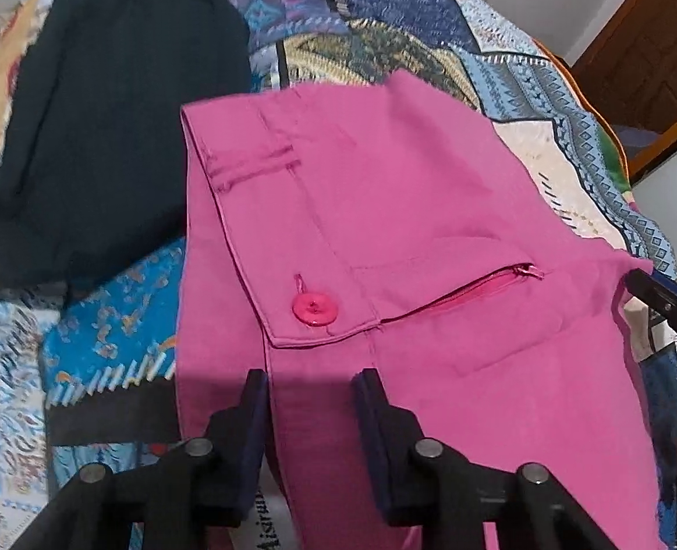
The camera's distance to the point at (457, 53) is greater than its distance to the point at (495, 419) by 257 millimetres.
The z-distance from the camera to the point at (120, 436) is 128 millimetres.
In this photo, of the point at (39, 395) and the point at (120, 55), the more distant one is the point at (120, 55).
The z-distance from the camera to the point at (399, 452) is 78 millimetres.
Straight-line distance, the point at (39, 395) to the point at (399, 452): 248 millimetres.
The actual distance between the point at (495, 419) and the point at (457, 53) is close to 439 millimetres.
Seen from the camera, the point at (414, 162) lies at a depth of 205 millimetres.
